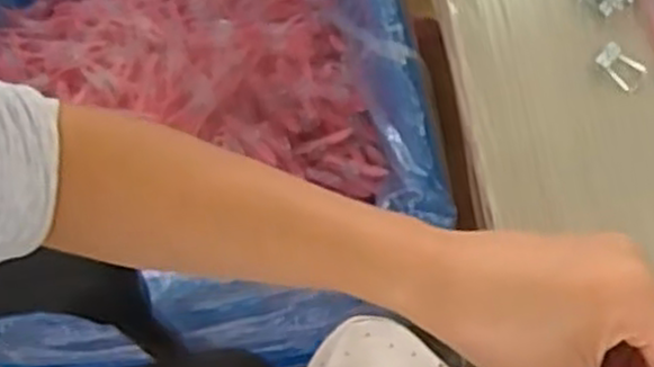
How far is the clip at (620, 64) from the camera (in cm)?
39.8
